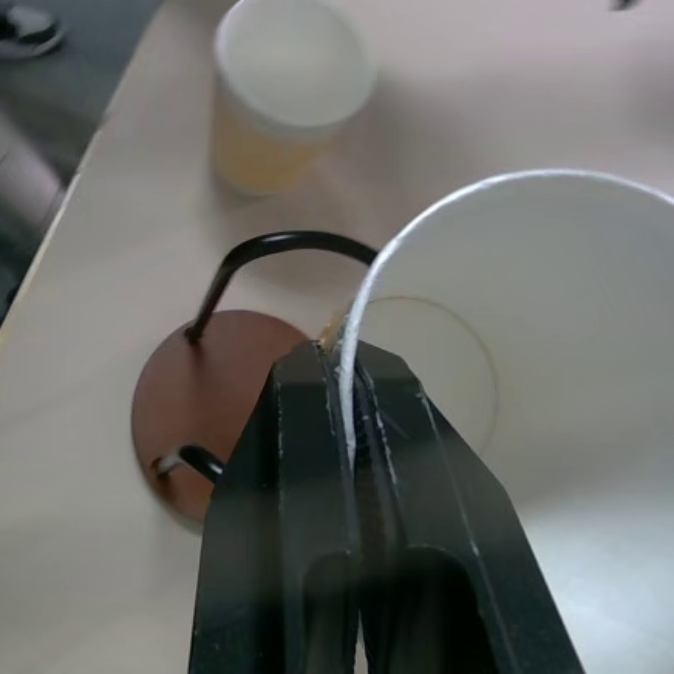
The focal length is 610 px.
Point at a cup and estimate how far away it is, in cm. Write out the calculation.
Position in the image: (294, 64)
Edge pixels: (213, 156), (336, 11)
Span in the image = sqrt((336 - 213)**2 + (156 - 11)**2) = 190 px
Actual span ~ 9.0 cm
Depth = focal length * actual span / span in the image = 610 * 9.0 / 190 = 28.9 cm
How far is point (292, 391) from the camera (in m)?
0.073
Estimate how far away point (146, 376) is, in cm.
28.6
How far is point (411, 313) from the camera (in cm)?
13.6
